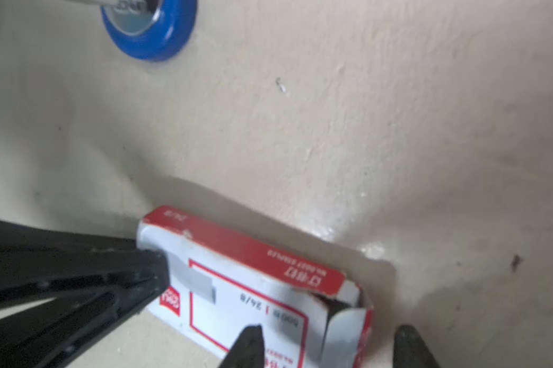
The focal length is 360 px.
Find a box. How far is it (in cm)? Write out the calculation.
Location: (240, 283)
Edges: (140, 223), (359, 366)
Span in the image = sqrt((359 - 140)^2 + (366 - 223)^2) = 262 px
Actual span: about 8.2 cm
Distance from the camera = focal length * actual span / span in the image = 360 * 8.2 / 262 = 11.3 cm
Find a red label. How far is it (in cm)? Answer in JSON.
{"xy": [279, 263], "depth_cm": 10.6}
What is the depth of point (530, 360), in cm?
8.8
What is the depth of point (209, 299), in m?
0.114
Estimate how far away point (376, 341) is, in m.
0.105
